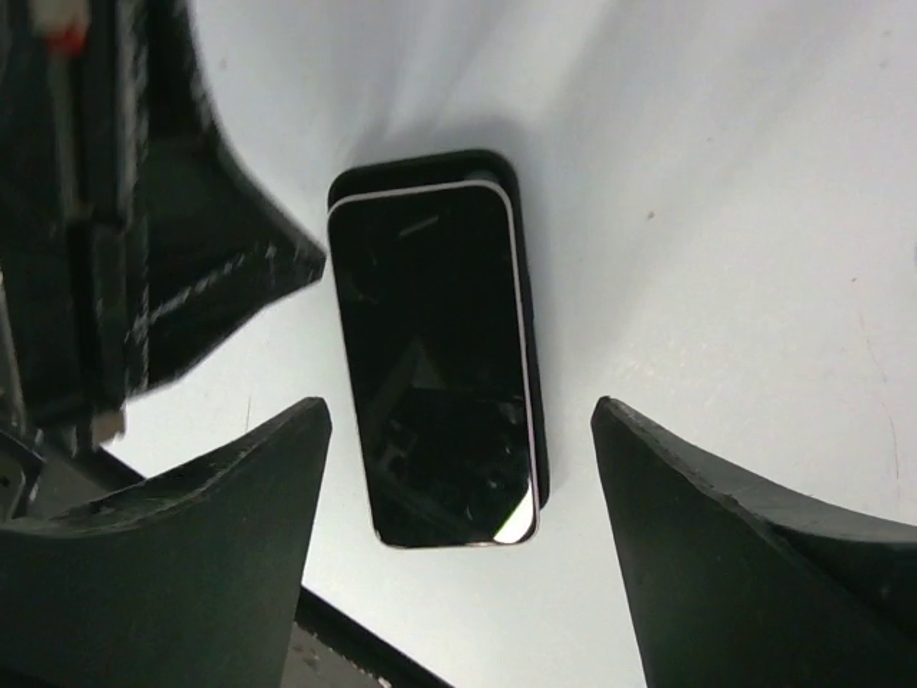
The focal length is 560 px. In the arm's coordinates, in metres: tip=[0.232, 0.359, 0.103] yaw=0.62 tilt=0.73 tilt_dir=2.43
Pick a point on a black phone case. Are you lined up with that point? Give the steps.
Black phone case: pixel (444, 168)
Going straight down, the gripper lands at: (500, 358)
Gap right in the image ≈ -0.021 m
Gap up in the image ≈ 0.072 m
Image right, in the arm's axes = (cos(yaw), sin(yaw)) = (cos(0.62), sin(0.62)) = (0.814, 0.581)
Image up, in the arm's axes = (-sin(yaw), cos(yaw)) = (-0.581, 0.814)
Move = gap right × image right + gap up × image up = -0.021 × (0.814, 0.581) + 0.072 × (-0.581, 0.814) = (-0.059, 0.046) m
Goal = tip + move = (0.232, 0.359) + (-0.059, 0.046) = (0.173, 0.405) m
Length of the move = √((-0.059)² + 0.046²) = 0.075 m
Lined up (within 0.02 m)? 0.075 ≥ 0.02, so no
